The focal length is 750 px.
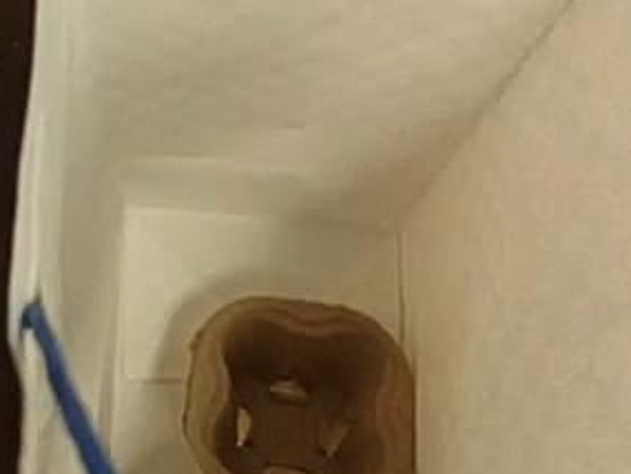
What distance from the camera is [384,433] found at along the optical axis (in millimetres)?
324

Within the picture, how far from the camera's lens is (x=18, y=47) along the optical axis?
0.466 m

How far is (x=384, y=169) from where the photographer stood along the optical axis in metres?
0.335

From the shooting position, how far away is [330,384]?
1.180ft

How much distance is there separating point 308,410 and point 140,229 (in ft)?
0.420

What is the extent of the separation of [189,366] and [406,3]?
0.734 feet

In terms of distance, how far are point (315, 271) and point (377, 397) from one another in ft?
0.274

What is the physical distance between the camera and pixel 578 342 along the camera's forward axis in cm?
20.9

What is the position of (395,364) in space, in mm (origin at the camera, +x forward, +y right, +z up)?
(333, 37, -57)

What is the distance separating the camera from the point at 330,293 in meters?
0.387

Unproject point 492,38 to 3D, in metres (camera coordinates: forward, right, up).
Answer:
(0.237, 0.060, 0.065)

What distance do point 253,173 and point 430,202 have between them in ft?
0.276

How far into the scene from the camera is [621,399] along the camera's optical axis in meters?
0.185

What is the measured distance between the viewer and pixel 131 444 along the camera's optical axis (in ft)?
1.186

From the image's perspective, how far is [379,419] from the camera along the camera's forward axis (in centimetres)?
32.8

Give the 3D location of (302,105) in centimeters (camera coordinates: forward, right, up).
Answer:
(28.2, -0.5, 5.0)

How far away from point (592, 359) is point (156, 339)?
237 mm

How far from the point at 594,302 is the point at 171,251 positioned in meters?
0.238
